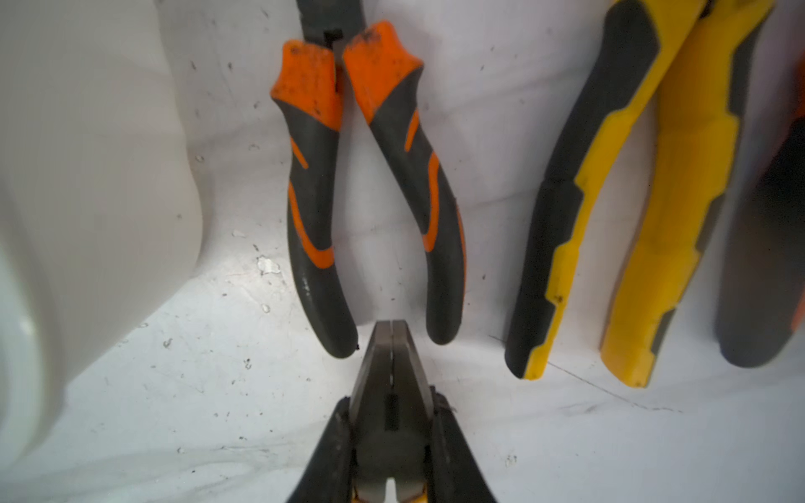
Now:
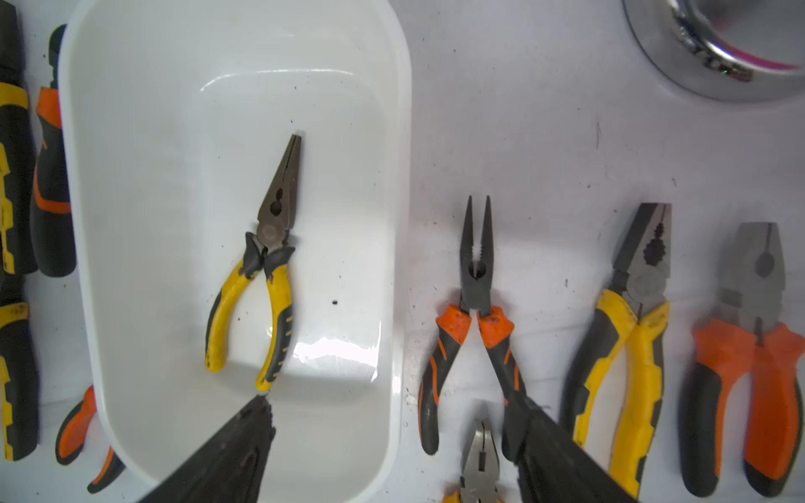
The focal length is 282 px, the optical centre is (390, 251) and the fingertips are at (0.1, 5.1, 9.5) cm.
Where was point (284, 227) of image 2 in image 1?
out of view
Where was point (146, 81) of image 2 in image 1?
out of view
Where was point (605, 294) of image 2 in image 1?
out of view
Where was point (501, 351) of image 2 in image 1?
[396, 122]
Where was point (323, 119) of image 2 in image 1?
out of view
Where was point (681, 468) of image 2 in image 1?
[716, 326]
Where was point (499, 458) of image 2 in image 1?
[425, 355]
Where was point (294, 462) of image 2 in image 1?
out of view
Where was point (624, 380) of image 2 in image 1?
[645, 184]
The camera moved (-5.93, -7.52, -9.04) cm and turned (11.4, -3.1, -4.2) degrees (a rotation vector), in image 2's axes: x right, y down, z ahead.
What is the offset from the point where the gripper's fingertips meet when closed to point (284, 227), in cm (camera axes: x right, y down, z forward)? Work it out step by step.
Match in image 1: out of view, so can't triangulate
Depth by eye: about 18.4 cm
Right of the camera = (x - centre x) * depth / focal length = (284 - 390) * 18.4 / 282 = -6.9 cm
Down from the camera = (y - centre y) * depth / focal length = (227 - 251) * 18.4 / 282 = -1.6 cm
Offset = (right, down, depth) - fingertips = (-6.9, -1.6, 18.4) - (0.1, 5.1, 9.5) = (-7.0, -6.7, 8.9) cm
Between the fingers? no
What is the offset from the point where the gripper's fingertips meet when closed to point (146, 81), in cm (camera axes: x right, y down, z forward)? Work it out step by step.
Match in image 1: out of view, so can't triangulate
Depth by eye: about 16.4 cm
Right of the camera: about -14.2 cm
Down from the camera: about -9.3 cm
Offset = (right, down, depth) - fingertips = (-14.2, -9.3, 16.4) - (0.1, 5.1, 9.5) = (-14.3, -14.4, 6.9) cm
Between the fingers? no
